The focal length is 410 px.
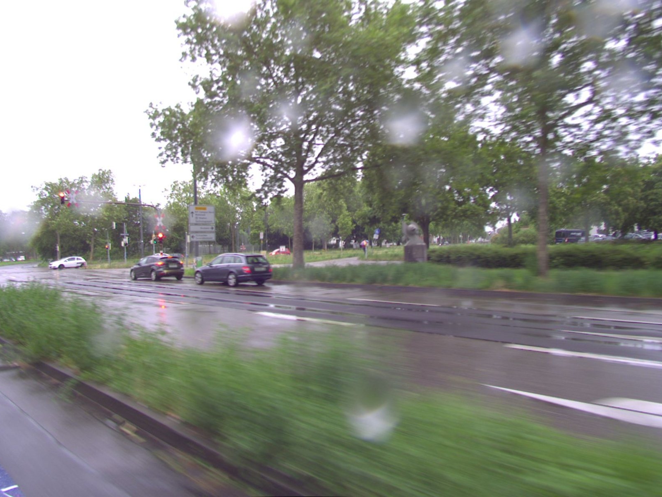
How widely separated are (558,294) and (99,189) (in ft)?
217

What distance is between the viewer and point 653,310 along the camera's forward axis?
11257mm

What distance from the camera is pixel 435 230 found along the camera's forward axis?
4412cm

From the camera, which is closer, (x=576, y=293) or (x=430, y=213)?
(x=576, y=293)

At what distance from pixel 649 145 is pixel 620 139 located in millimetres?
3374

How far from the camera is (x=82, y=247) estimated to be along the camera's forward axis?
7443 centimetres

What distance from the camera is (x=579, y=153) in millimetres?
17380

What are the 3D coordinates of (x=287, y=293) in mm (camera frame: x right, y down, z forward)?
(-1843, 1806, 17223)

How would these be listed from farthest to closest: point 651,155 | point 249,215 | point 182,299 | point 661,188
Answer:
point 249,215
point 661,188
point 651,155
point 182,299

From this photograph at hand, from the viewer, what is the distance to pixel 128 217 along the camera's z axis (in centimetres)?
6851

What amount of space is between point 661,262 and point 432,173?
10.9 m

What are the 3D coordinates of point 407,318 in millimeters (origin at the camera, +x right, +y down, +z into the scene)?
(1751, 1568, 9684)

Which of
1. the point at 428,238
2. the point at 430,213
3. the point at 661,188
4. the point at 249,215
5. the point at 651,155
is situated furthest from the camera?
the point at 249,215

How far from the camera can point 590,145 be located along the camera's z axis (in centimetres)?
1687

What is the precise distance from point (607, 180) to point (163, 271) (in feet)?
68.0

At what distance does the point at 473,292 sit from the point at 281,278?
954cm

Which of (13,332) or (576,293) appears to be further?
(576,293)

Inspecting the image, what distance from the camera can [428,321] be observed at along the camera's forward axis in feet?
30.9

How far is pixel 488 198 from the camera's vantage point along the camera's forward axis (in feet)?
126

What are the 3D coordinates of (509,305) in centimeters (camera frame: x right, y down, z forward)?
(546, 168, 1307)

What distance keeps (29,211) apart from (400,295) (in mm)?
72826

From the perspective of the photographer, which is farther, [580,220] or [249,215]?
[249,215]

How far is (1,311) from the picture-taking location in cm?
766
